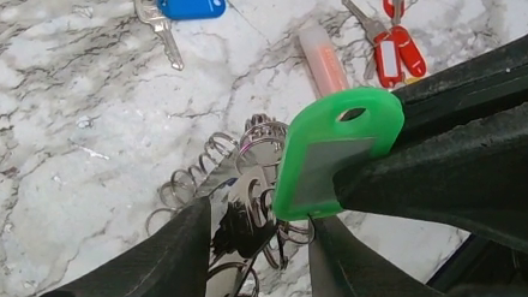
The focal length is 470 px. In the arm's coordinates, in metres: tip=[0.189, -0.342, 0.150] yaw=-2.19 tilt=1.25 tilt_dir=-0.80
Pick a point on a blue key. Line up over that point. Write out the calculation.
Blue key: pixel (181, 3)
Where the gripper would land: (258, 209)
Offset right in the image ≈ 0.004 m
Offset up in the image ≈ 0.159 m
Image right, in the arm's axes = (cos(yaw), sin(yaw)) = (cos(-2.19), sin(-2.19)) = (-0.580, -0.814)
Image up, in the arm's axes = (-sin(yaw), cos(yaw)) = (0.814, -0.580)
Move = offset right * image right + offset up * image up = 0.004 * (-0.580, -0.814) + 0.159 * (0.814, -0.580) = (0.127, -0.095) m
Goal = tip + move = (0.189, -0.342) + (0.127, -0.095) = (0.316, -0.437) m
Length of the move = sqrt(0.127^2 + (-0.095)^2) = 0.159 m
Already lined up (within 0.02 m)? 0.159 >= 0.02, so no
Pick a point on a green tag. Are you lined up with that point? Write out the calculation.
Green tag: pixel (352, 126)
Where the gripper would land: (258, 209)
Offset right in the image ≈ -0.016 m, after correcting for the viewing angle (in raw pixels, the point is right of the landing spot)
Offset up in the image ≈ 0.002 m
Image right, in the arm's axes = (cos(yaw), sin(yaw)) = (cos(-2.19), sin(-2.19)) = (-0.580, -0.814)
Image up, in the arm's axes = (-sin(yaw), cos(yaw)) = (0.814, -0.580)
Move = offset right * image right + offset up * image up = -0.016 * (-0.580, -0.814) + 0.002 * (0.814, -0.580) = (0.011, 0.012) m
Goal = tip + move = (0.189, -0.342) + (0.011, 0.012) = (0.200, -0.330) m
Length of the move = sqrt(0.011^2 + 0.012^2) = 0.016 m
Lined up (within 0.02 m)? 0.016 < 0.02, so yes
